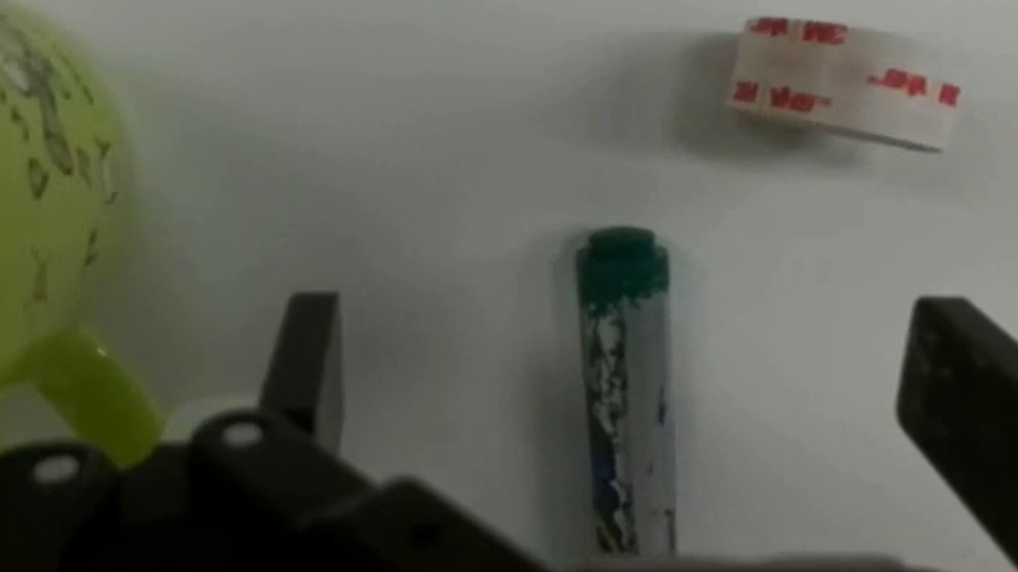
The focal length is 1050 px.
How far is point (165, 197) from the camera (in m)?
0.23
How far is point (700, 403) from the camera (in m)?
0.24
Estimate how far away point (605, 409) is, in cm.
22.2
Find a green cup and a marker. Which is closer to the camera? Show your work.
Green cup: pixel (59, 119), depth ≈ 17.6 cm
Marker: pixel (625, 397), depth ≈ 22.1 cm
Comparison: 17.6 < 22.1
Closer: green cup
